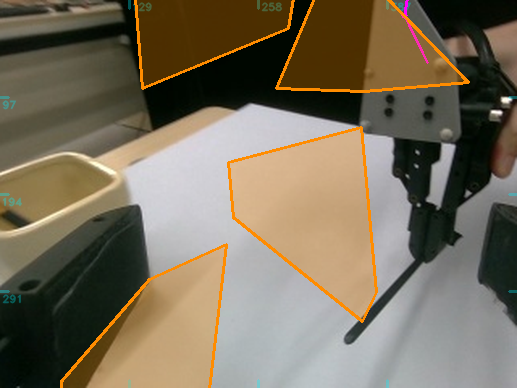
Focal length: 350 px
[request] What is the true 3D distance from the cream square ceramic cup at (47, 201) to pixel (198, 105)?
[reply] approximately 1.35 metres
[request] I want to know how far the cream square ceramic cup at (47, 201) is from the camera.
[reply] approximately 0.27 metres
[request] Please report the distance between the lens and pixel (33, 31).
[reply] approximately 1.27 metres
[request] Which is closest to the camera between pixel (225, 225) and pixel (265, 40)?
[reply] pixel (225, 225)
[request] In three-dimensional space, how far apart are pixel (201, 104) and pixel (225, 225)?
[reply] approximately 1.29 metres
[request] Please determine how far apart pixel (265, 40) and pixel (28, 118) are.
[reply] approximately 0.95 metres
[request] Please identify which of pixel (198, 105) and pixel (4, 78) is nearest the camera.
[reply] pixel (4, 78)
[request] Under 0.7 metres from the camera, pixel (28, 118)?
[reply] no
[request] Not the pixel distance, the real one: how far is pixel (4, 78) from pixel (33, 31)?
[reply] approximately 0.19 metres
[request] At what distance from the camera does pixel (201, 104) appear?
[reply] approximately 1.56 metres
